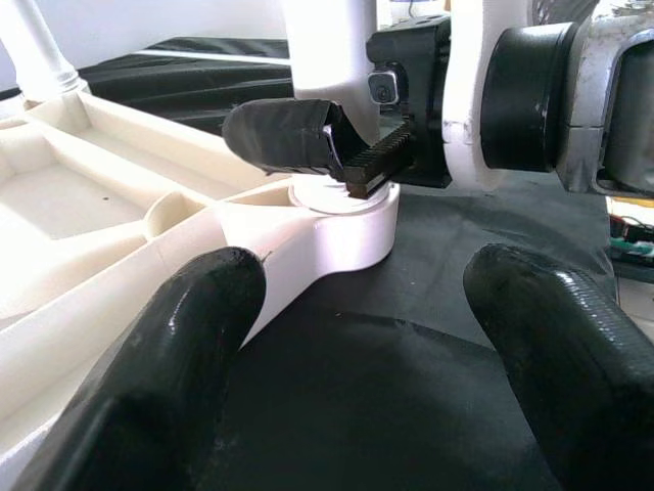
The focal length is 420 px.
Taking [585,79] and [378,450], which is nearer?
[585,79]

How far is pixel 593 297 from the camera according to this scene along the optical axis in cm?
6.7

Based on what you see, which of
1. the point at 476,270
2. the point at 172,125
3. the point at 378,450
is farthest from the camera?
the point at 172,125

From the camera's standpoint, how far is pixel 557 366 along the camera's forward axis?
0.217 feet

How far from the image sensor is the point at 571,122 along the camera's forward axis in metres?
0.108

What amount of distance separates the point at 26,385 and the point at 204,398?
0.429 ft

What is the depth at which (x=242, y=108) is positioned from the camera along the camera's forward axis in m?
0.161

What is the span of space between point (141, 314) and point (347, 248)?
13.7 centimetres

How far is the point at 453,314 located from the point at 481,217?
0.084 meters

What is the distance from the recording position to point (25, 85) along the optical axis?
336mm

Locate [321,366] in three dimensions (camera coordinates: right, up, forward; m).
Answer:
(-0.003, -0.049, 0.173)

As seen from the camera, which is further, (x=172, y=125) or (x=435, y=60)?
(x=172, y=125)

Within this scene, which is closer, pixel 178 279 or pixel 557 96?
pixel 178 279

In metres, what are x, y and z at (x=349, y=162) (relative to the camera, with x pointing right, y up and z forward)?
(0.007, 0.028, 0.136)

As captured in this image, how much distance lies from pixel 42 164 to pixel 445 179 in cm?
30.7

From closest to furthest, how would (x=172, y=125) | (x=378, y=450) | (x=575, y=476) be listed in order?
(x=575, y=476)
(x=378, y=450)
(x=172, y=125)

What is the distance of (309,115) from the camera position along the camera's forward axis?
13.8 cm

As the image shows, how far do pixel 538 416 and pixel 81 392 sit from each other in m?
0.072

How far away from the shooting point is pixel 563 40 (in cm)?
10.6

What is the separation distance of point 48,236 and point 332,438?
18.9cm

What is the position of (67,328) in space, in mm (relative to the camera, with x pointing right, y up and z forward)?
(-98, -31, 157)

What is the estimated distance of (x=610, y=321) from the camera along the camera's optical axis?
0.206 ft

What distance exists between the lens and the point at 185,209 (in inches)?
8.01
